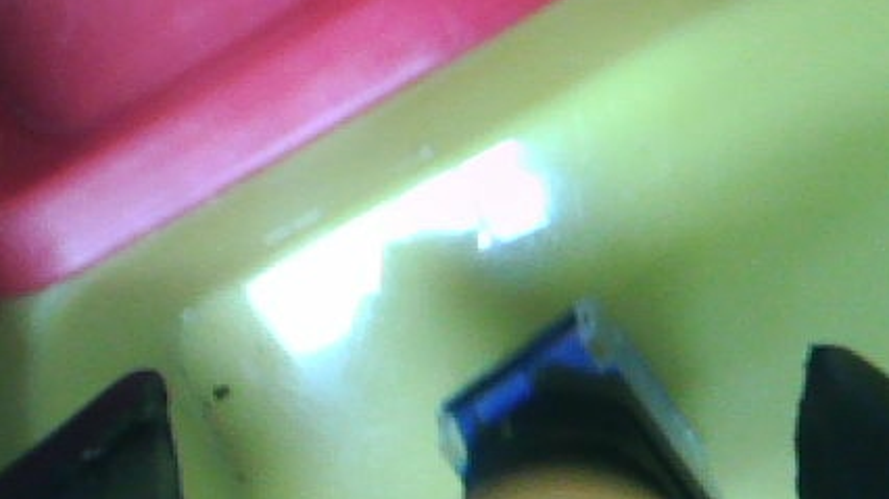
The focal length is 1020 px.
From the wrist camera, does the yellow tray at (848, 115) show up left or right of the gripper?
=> right
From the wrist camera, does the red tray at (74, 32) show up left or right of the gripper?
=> left
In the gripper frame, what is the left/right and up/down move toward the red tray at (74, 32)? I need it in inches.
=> left by 3.0, then up by 1.1
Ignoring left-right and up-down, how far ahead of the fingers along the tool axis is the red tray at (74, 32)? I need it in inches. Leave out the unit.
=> 3.3
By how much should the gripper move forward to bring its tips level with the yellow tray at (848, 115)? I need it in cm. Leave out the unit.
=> 6.2
